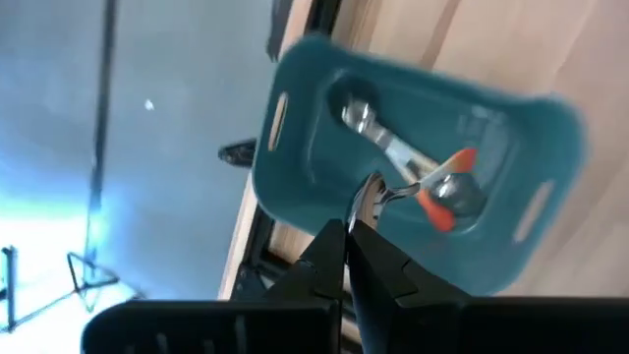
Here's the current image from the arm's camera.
The point at 587,115 has a depth from the camera of 24.3 centimetres.
The z-distance from the camera to the metal utensil heads near 359,116 is 29.3 centimetres.
The distance of the teal bin near 511,147 from the metal utensil heads near 359,116 is about 12.9 centimetres.
Going straight from the point at 369,52 to the point at 141,278 covers 187.5 centimetres.
The distance from the camera to the point at 51,280 exceeds that to the teal bin near 511,147 by 180.6 centimetres.
